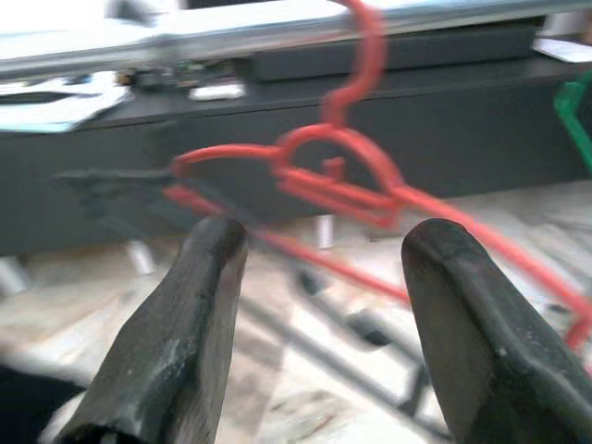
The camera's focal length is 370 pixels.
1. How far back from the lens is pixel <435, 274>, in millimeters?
About 83 mm from the camera.
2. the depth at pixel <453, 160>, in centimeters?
Around 97.5 cm.
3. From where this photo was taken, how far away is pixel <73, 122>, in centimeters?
Roughly 76.2 cm from the viewpoint.
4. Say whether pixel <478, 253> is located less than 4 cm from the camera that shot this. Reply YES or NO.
NO
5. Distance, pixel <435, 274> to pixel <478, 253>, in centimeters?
I'd say 1.0 cm.
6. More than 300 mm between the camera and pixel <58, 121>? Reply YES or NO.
YES
